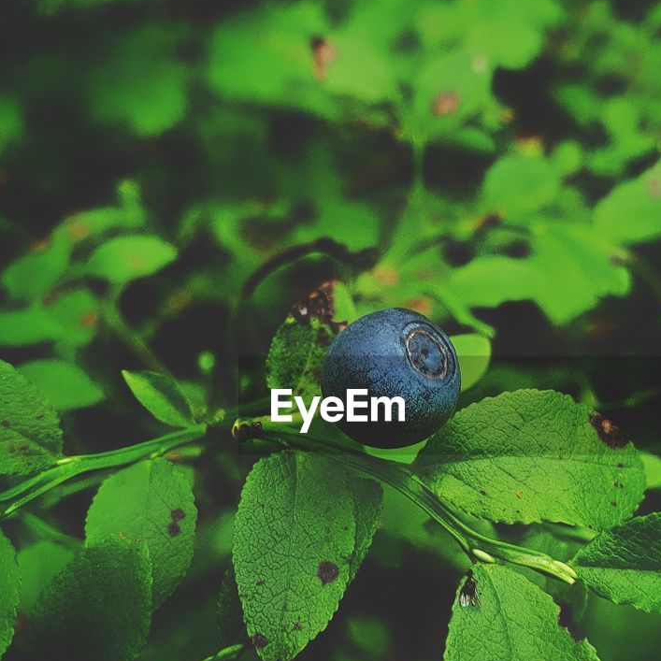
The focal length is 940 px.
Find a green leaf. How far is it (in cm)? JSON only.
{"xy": [534, 461], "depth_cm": 5.3}
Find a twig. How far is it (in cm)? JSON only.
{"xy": [421, 498], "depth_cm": 5.5}
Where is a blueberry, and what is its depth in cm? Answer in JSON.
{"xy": [395, 374], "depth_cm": 5.2}
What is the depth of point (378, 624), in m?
0.07
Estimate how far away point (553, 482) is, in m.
0.05
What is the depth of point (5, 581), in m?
0.05
